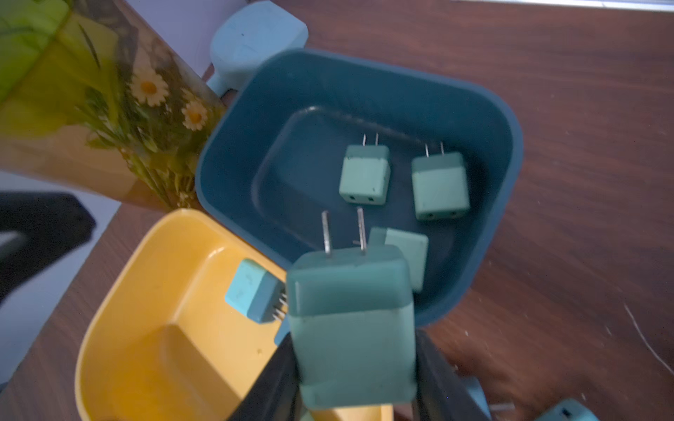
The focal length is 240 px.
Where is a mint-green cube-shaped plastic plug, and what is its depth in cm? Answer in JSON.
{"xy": [438, 171], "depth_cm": 20.4}
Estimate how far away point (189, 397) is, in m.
0.216
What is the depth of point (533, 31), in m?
0.258
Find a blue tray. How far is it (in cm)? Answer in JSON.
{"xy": [317, 98], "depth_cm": 26.2}
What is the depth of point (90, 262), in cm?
32.4
